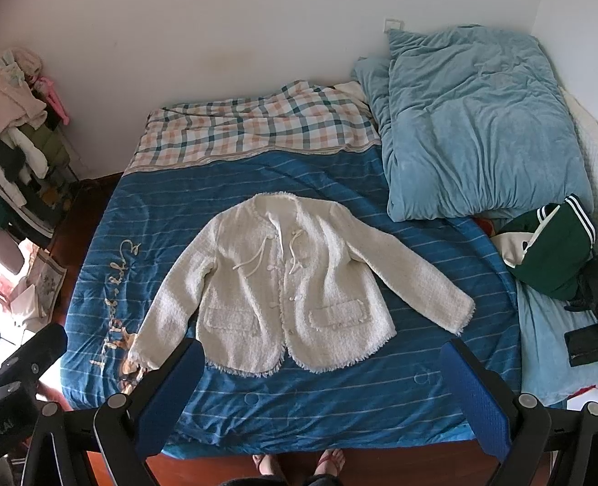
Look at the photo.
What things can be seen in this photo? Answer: There is a cream jacket, a bed with a blue striped cover, a checked sheet, light blue bedding, a dark green and white item, a flat black object, a pile of clothes, a person's feet and two gripper arms.
If you measured from the camera, would the green garment at pixel (548, 251) or the light blue duvet at pixel (475, 133) be closer? Answer: the green garment
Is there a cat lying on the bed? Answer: No, there is no cat on the bed.
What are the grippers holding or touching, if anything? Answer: The grippers are open and don't appear to be holding anything.
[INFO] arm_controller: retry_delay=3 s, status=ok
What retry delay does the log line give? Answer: 3 s
